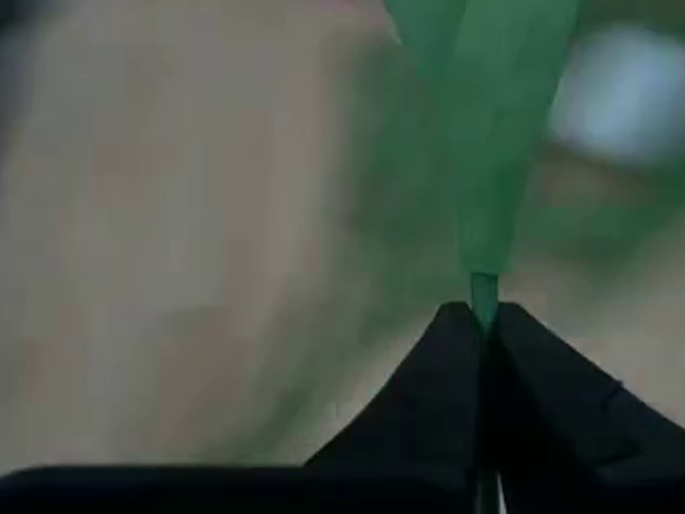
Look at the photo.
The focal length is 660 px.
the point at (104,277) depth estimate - 15 inches
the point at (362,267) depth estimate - 11 inches
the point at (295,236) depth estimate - 12 inches
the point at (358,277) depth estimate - 11 inches
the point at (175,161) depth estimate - 15 inches
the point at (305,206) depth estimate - 12 inches
